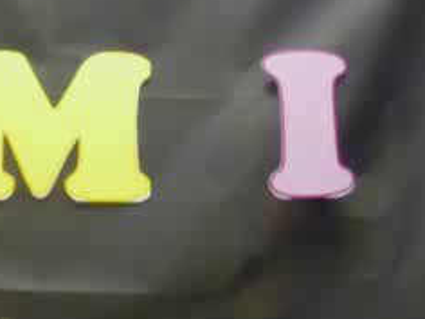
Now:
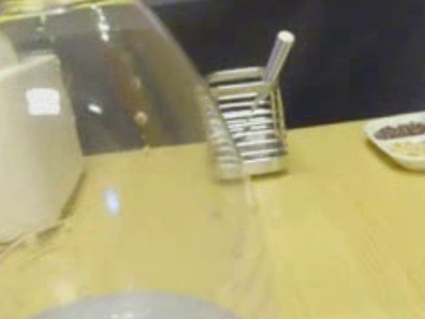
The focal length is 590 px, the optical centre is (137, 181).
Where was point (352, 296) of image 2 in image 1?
out of view
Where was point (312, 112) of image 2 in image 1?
out of view
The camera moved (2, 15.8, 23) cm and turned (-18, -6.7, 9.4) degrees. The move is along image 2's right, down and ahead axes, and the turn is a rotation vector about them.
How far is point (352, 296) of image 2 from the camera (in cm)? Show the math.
In image 1: out of view, so can't triangulate
Estimated depth: about 30.4 cm
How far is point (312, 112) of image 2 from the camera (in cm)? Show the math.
In image 1: out of view, so can't triangulate
Estimated depth: about 75.1 cm
